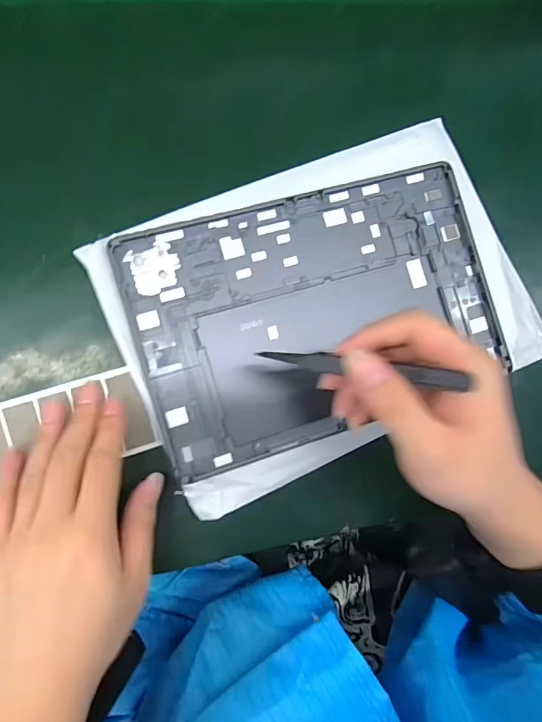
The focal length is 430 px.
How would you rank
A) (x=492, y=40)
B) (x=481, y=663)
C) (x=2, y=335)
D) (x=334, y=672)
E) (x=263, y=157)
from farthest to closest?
(x=492, y=40) > (x=263, y=157) > (x=2, y=335) > (x=481, y=663) > (x=334, y=672)

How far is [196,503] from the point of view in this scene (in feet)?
0.921

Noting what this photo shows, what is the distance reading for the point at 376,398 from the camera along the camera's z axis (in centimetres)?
20.4

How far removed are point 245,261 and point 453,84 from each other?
21.3 cm

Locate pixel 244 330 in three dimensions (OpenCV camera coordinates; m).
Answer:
(-0.018, -0.021, 0.293)

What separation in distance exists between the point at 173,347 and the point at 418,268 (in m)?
0.187

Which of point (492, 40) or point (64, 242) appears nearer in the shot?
point (64, 242)

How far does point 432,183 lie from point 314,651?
1.026ft

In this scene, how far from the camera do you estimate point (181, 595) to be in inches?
14.03

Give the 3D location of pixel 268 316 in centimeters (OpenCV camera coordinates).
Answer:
(-0.2, -3.1, 29.5)

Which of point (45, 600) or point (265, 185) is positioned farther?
point (265, 185)

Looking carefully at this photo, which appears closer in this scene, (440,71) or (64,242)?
(64,242)

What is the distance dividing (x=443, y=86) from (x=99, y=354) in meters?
0.321

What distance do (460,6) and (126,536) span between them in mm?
458

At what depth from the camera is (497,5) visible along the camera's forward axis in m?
0.346

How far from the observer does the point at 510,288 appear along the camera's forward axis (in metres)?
0.324

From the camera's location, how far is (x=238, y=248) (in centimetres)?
29.6

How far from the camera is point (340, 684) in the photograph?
19.3 centimetres

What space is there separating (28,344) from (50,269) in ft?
0.168

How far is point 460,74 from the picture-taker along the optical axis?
327mm

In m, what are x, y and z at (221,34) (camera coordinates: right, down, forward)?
(-0.035, -0.230, 0.300)

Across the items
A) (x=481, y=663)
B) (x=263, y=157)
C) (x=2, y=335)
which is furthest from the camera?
(x=263, y=157)

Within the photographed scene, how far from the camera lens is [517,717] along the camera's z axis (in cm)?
19.1
